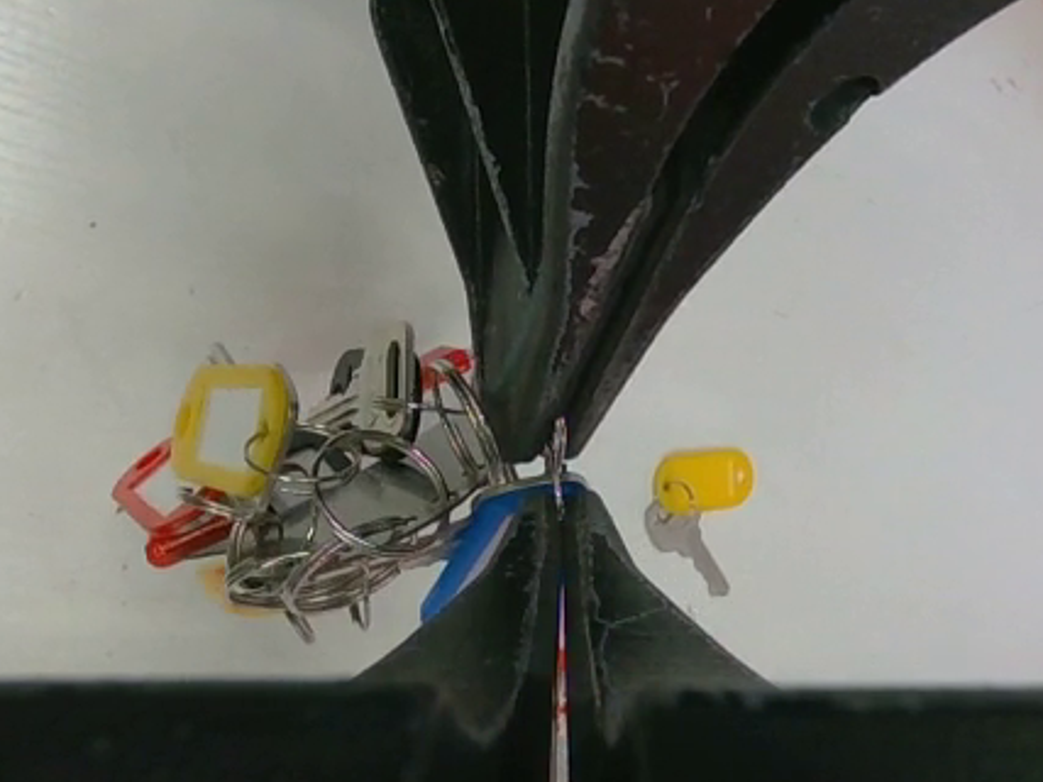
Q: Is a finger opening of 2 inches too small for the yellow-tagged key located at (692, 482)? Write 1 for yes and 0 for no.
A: 0
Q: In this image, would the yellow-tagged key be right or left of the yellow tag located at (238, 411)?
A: right
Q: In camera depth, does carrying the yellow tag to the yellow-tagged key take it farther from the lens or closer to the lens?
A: farther
